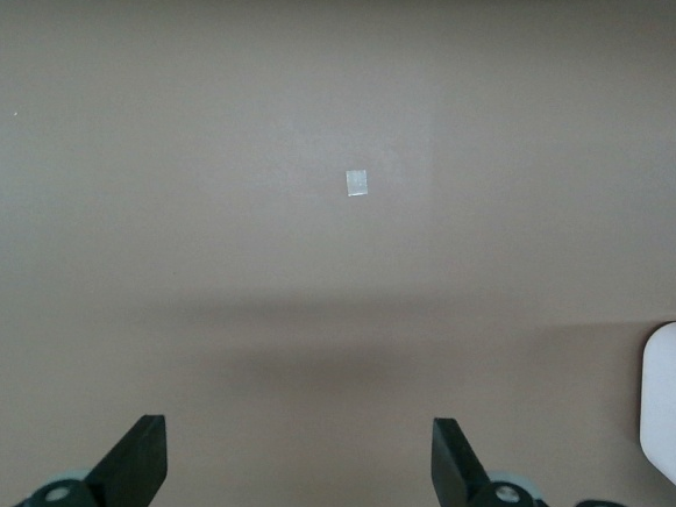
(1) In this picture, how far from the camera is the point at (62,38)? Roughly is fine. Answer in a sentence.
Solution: From the lens, the point at (62,38) is about 0.52 m away.
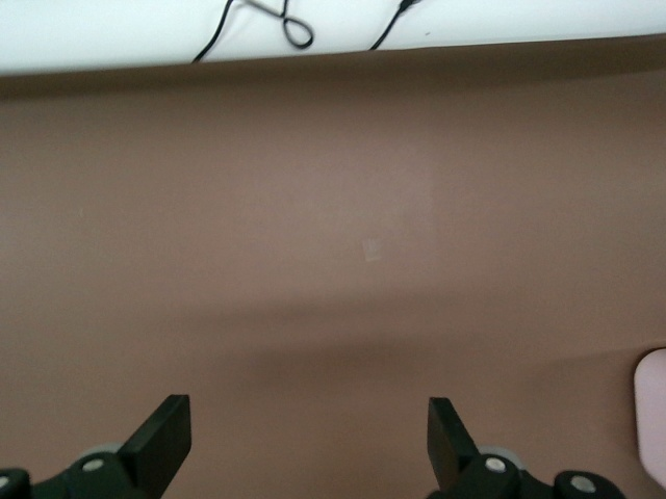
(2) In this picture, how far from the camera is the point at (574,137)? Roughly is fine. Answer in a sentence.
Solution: From the lens, the point at (574,137) is about 0.56 m away.
